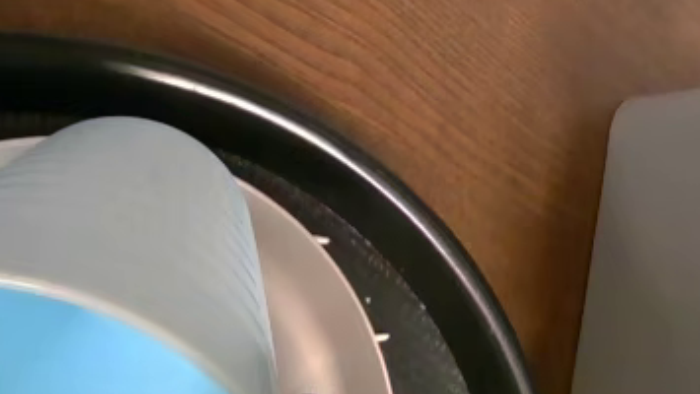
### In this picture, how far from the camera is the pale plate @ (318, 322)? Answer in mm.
Estimated at 198 millimetres.

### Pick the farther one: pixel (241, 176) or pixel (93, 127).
pixel (241, 176)

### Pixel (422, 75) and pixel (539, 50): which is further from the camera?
Pixel (539, 50) is farther.

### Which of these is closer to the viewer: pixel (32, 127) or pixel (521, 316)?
Pixel (32, 127) is the nearer one.

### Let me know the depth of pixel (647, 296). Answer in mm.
About 277 millimetres.

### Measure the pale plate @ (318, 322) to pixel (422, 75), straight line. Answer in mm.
Roughly 111 millimetres.

